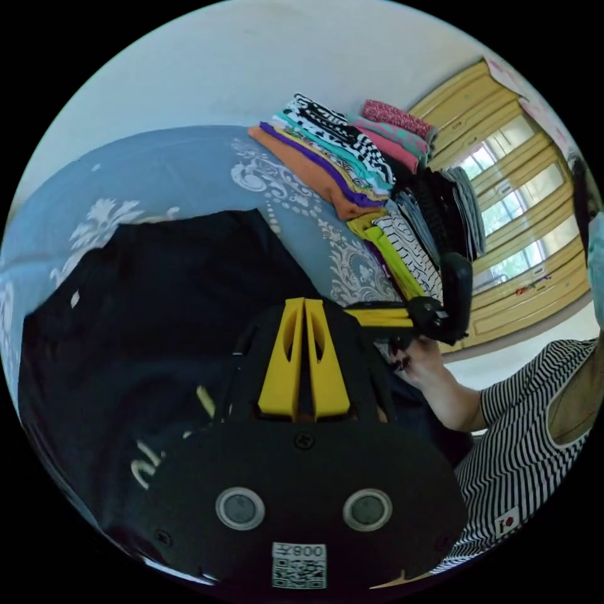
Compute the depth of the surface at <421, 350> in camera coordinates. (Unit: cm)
About 31.9cm

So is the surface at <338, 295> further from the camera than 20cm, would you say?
Yes

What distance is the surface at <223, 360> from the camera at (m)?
About 0.273m

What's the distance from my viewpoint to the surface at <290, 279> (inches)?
About 15.2in

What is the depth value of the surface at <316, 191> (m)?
About 0.589m

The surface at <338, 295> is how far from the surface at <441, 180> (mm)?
About 1033mm

